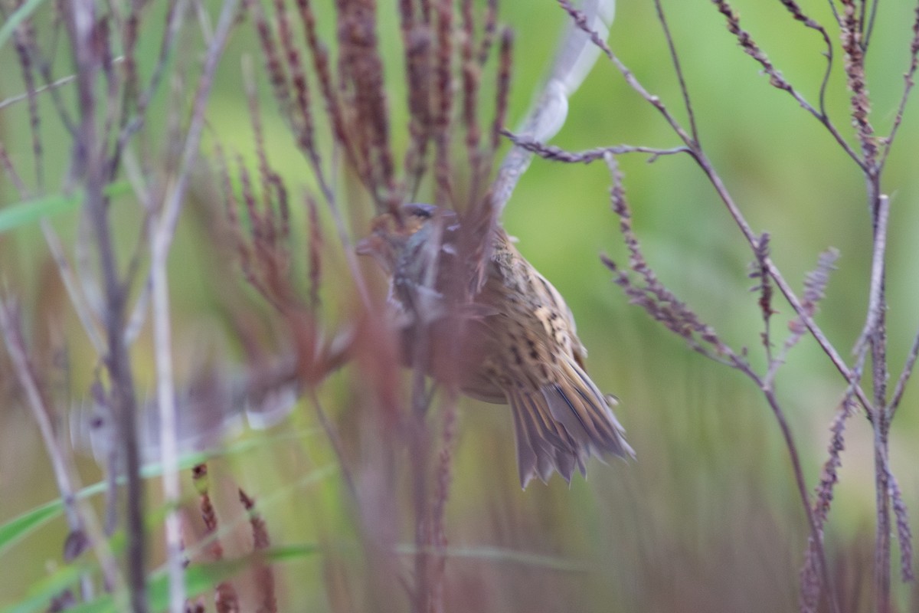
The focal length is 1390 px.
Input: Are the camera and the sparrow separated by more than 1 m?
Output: no
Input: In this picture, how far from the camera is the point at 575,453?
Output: 0.529 m
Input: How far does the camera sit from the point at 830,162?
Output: 0.720 m
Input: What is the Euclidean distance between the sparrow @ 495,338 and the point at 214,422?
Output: 0.135 m
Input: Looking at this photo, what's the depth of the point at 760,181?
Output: 0.725 m
